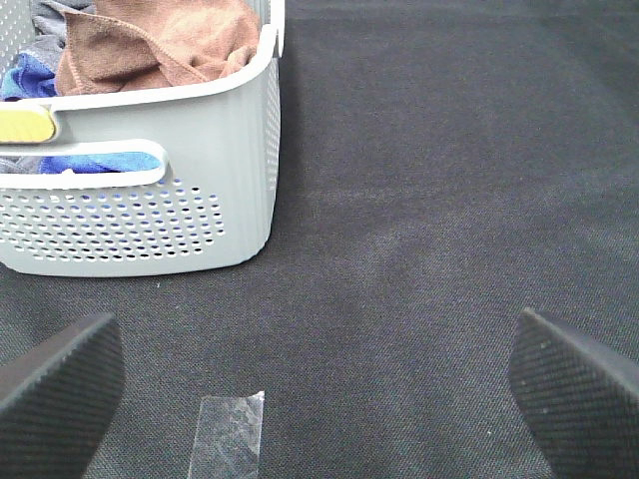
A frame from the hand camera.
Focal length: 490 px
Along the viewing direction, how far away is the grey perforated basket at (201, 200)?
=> 13.7 in
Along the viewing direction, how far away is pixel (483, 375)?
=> 14.4 in
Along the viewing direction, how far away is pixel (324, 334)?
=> 15.2 in
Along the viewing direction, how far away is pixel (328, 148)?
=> 20.7 in
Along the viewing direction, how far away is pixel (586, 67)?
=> 24.6 in
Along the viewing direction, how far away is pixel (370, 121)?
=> 21.9 in
